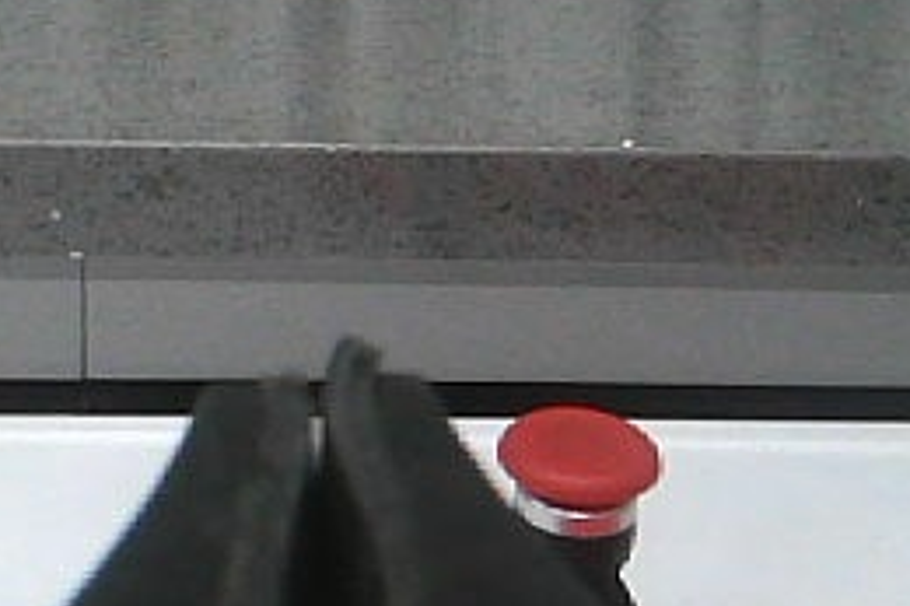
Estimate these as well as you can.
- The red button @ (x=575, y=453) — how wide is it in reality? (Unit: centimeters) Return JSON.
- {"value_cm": 3.7}
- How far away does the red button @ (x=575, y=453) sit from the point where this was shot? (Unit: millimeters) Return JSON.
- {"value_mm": 407}
